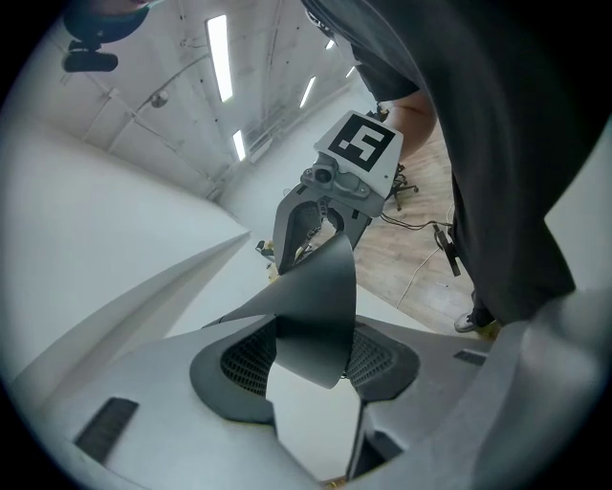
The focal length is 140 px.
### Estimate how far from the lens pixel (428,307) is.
867 mm

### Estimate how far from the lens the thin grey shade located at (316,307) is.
93 mm

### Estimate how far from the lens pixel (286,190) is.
4909 mm

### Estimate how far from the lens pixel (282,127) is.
4203 mm

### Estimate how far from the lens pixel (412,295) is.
1054 mm

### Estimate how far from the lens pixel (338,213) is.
157 mm

